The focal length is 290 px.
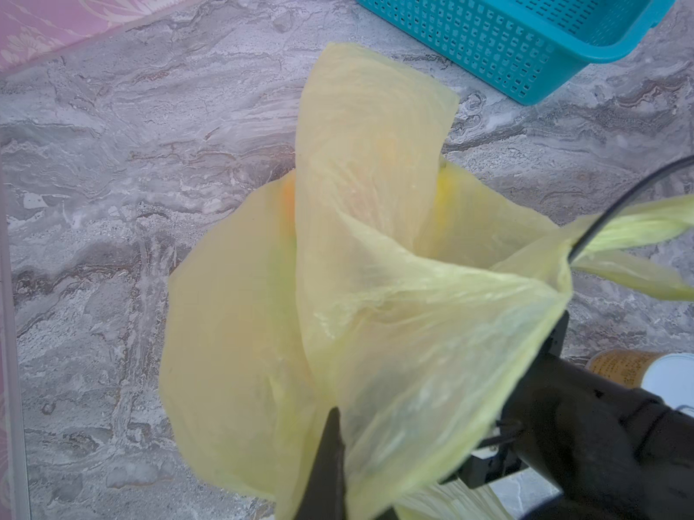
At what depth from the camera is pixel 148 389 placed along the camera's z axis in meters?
0.306

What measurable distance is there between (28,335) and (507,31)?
585mm

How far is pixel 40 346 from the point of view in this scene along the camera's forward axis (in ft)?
1.062

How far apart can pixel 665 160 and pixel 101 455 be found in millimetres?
663

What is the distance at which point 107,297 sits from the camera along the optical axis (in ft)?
1.084

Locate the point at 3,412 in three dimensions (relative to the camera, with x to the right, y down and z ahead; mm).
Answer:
(-365, 151, 311)

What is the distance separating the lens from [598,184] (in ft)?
1.053

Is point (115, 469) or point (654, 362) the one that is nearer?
point (654, 362)

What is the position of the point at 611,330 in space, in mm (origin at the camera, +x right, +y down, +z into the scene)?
(261, 65, 288)

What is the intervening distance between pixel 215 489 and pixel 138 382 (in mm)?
129

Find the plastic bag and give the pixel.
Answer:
[383,270]

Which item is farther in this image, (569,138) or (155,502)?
(569,138)

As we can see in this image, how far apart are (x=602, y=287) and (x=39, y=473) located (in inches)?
23.43

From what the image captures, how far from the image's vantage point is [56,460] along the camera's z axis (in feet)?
0.974

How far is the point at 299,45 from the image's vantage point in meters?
0.390

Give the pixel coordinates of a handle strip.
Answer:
[676, 216]

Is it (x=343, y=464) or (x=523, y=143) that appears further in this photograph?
(x=523, y=143)

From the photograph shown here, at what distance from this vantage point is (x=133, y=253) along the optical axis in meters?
0.340

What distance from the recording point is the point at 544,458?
0.142 metres
